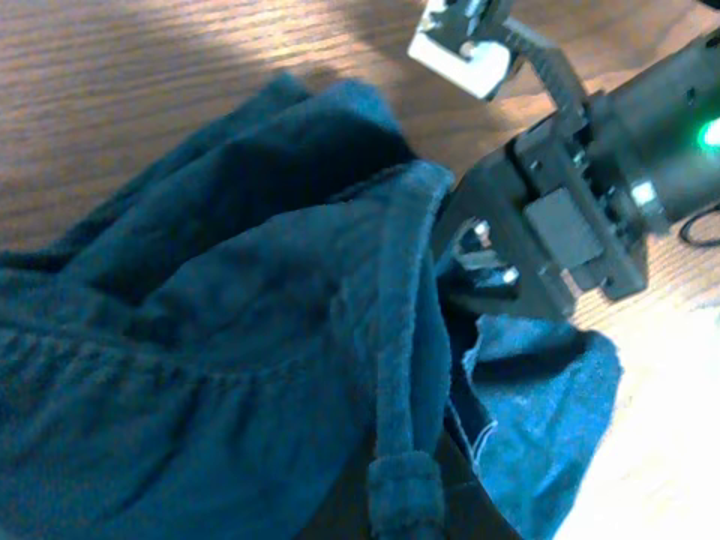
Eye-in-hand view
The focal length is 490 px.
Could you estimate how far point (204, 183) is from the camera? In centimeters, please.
Maybe 24.4 cm.

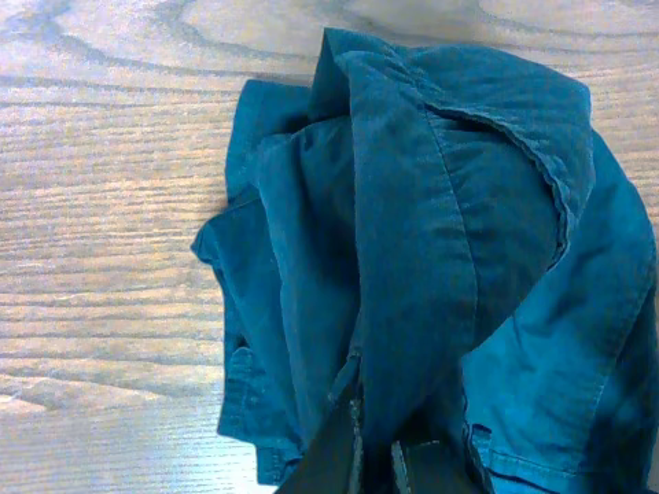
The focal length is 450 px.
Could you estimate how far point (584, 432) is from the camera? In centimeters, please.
Maybe 26.0 cm.

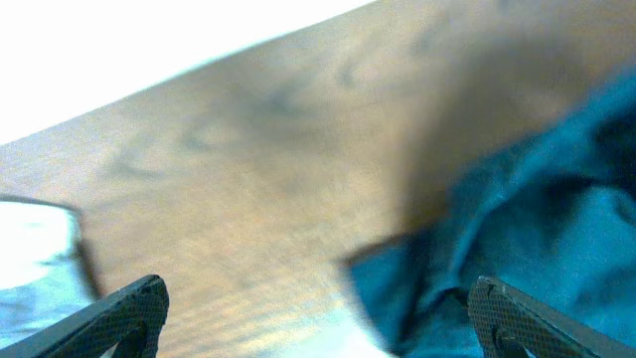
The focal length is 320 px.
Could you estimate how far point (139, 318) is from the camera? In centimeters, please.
Maybe 8.2 cm.

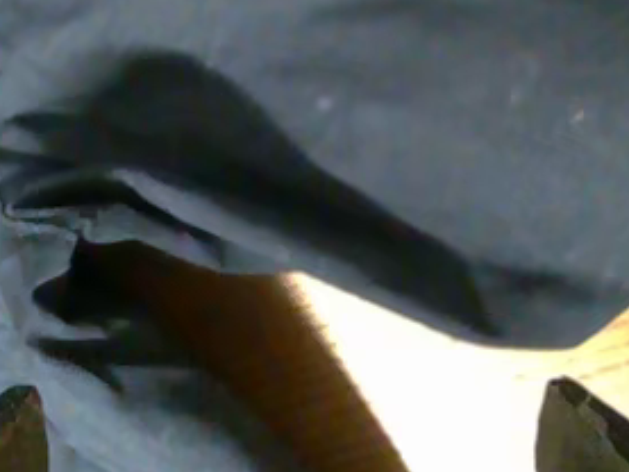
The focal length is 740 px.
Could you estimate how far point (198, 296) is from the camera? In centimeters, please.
Maybe 22.3 cm.

